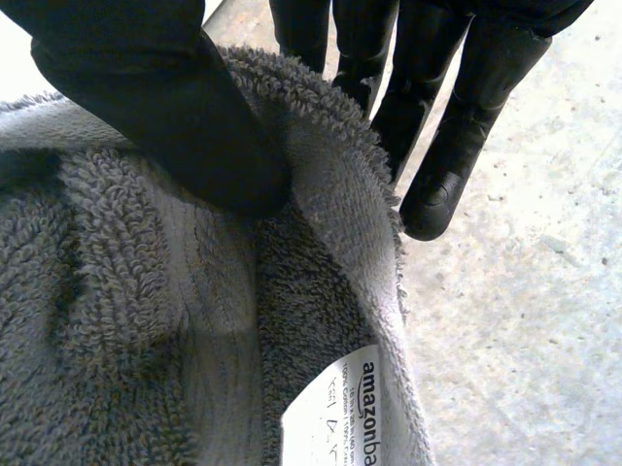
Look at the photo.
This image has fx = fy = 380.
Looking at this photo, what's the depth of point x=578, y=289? approximately 0.613 metres
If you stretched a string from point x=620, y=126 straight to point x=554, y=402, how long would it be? approximately 0.461 metres
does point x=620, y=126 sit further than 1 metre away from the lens no
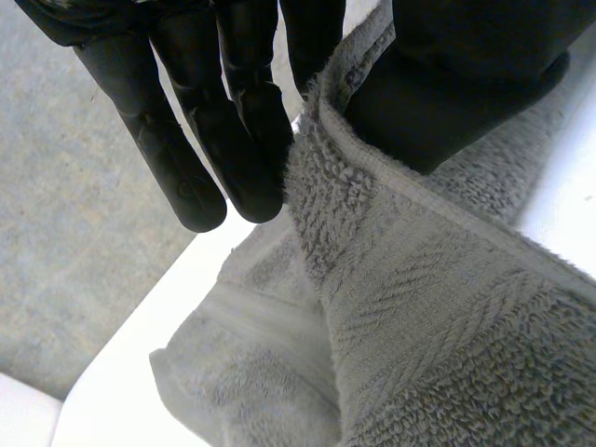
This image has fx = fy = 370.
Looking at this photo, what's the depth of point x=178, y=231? approximately 0.633 metres
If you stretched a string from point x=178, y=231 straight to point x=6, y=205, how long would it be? approximately 0.245 metres
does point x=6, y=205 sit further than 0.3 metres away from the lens yes
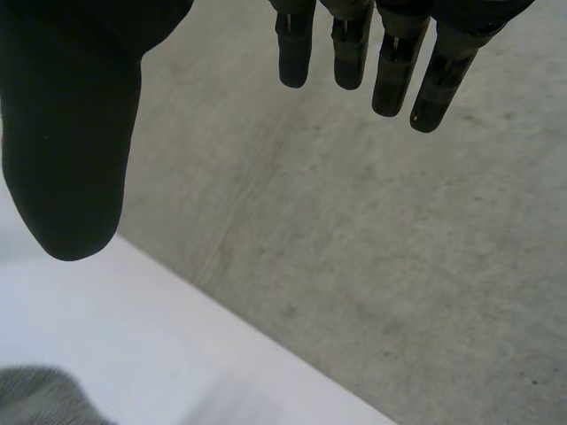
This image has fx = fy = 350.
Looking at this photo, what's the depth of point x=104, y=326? approximately 0.527 metres
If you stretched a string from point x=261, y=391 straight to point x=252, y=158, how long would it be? approximately 0.438 metres
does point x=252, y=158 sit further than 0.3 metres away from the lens yes
